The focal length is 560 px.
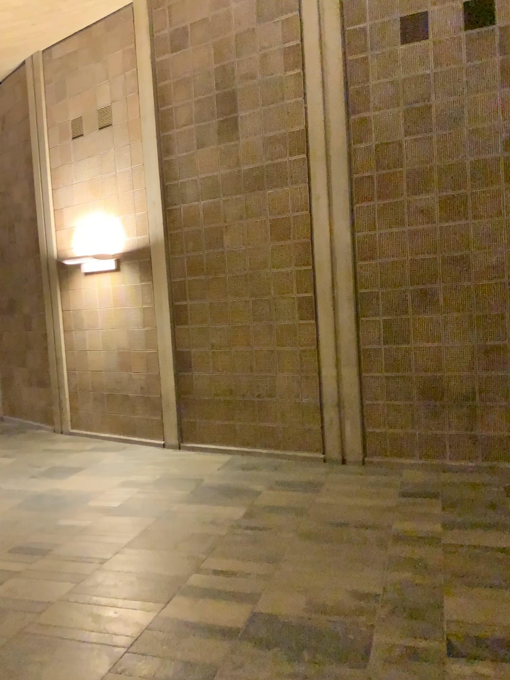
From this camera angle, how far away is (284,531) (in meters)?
3.70

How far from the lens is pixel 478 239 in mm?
4645

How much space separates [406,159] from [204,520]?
133 inches

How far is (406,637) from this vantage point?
8.14 ft

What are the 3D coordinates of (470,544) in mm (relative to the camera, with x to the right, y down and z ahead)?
(1281, 1255, 3338)

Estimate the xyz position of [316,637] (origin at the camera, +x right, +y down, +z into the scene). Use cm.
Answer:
(28, 136, 252)

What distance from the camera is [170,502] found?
4344 mm

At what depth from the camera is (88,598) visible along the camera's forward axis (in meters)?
2.98

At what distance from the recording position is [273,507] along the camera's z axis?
414 cm

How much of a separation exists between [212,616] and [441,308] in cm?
316

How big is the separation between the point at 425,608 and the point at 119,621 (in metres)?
1.47

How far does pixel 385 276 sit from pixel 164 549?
2914mm

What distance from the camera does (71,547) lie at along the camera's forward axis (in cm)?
362

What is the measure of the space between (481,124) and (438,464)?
285 centimetres

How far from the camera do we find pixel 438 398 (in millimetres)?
4863

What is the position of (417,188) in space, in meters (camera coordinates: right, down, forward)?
(1.39, -1.23, 4.80)

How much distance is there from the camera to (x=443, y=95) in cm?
471
